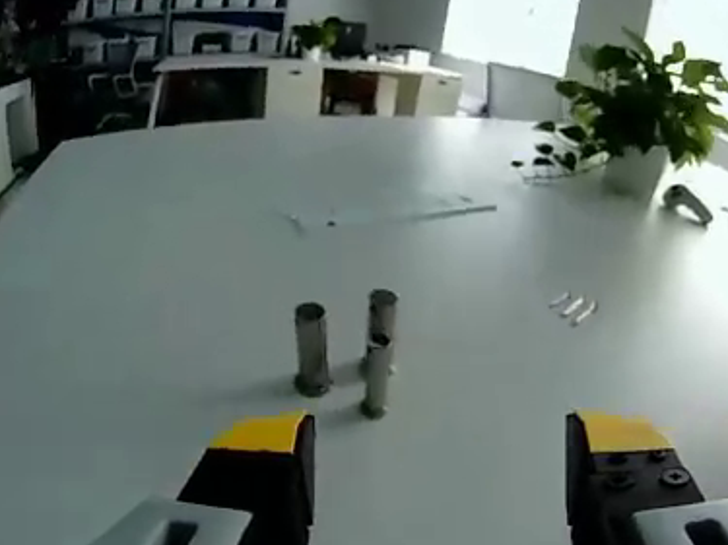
Query: So how far away from us is the cylinder pins near (375, 375) in this picture in cm? Roughly is fine.
Result: 24
Query: In this photo, does the point at (406, 375) lie less than 73 centimetres from the point the shot was taken from?
Result: Yes.
Query: Say which is more distant from the camera: the point at (111, 20) or the point at (618, 59).
Result: point at (111, 20)
Query: What depth does the camera see the point at (534, 435) at in cm? Roughly is fine.
Result: 25
Query: Find which of the point at (268, 16) and the point at (651, 0) lies farther from the camera.
Result: point at (268, 16)
Query: Measure the point at (507, 8) to the cylinder pins near (375, 375), straight line. In cm, please. Roughly is fine.
Result: 379
Query: Where along the depth axis is the point at (507, 8), counting from the camera in cm? Roughly is fine.
Result: 292
Query: How distant is the point at (111, 20) from the point at (618, 59) in cm? Roughly is fine.
Result: 523
